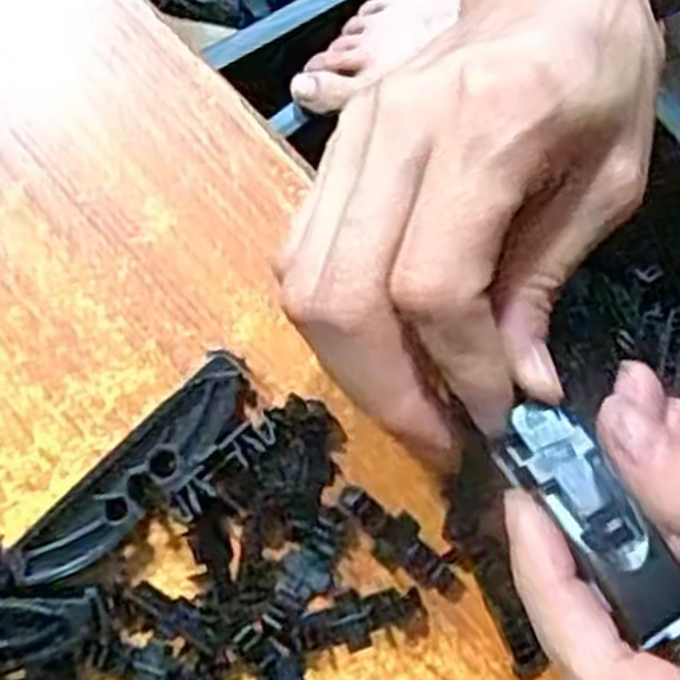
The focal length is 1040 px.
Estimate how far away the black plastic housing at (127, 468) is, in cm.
27.3
